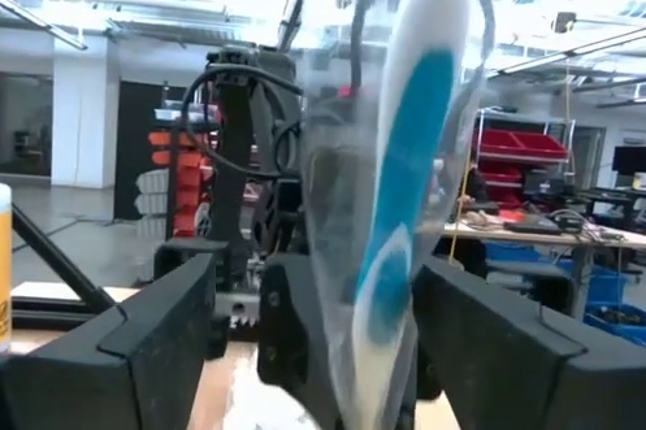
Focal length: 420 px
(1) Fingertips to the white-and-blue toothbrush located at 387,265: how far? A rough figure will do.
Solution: It's 2 centimeters.
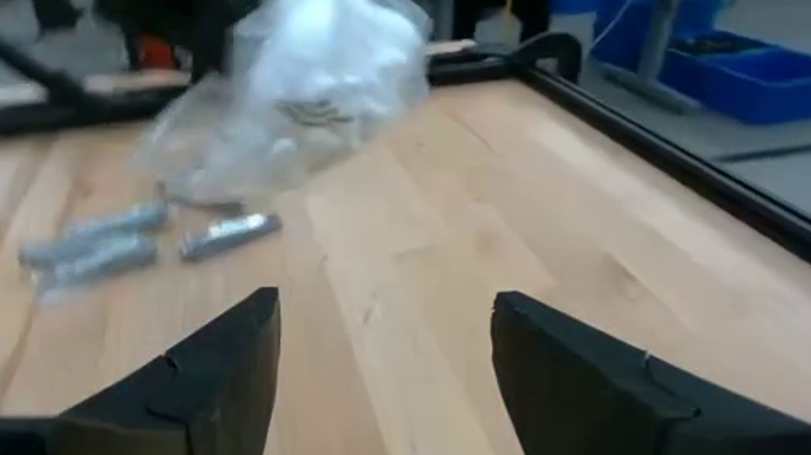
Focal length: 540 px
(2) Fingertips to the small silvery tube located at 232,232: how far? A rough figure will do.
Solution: It's 30 centimeters.
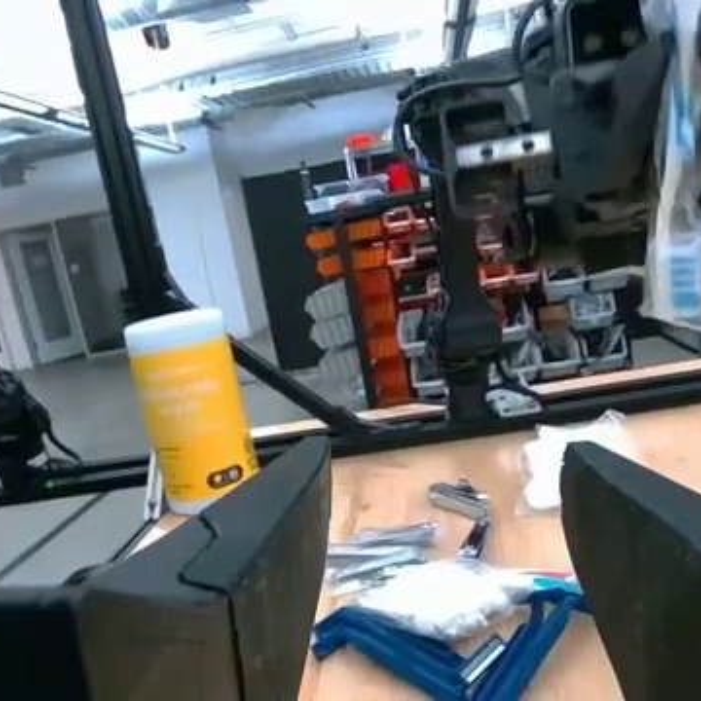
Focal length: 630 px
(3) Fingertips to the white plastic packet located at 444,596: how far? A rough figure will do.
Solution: It's 34 centimeters.
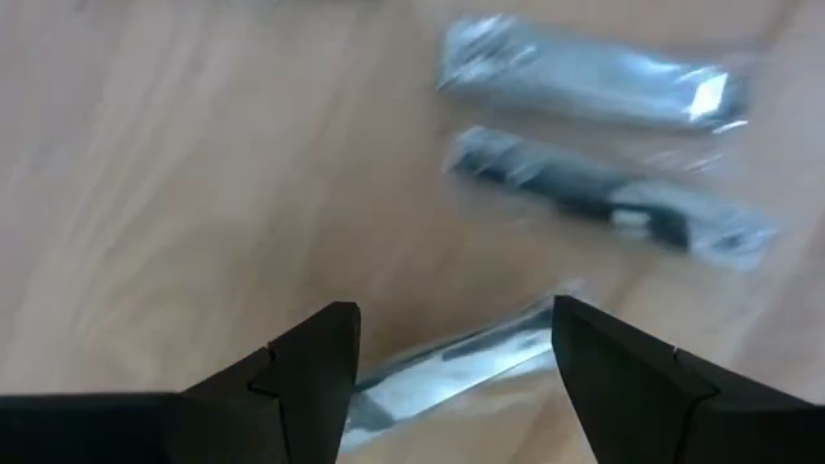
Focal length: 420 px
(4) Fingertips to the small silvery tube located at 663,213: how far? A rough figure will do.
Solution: It's 6 centimeters.
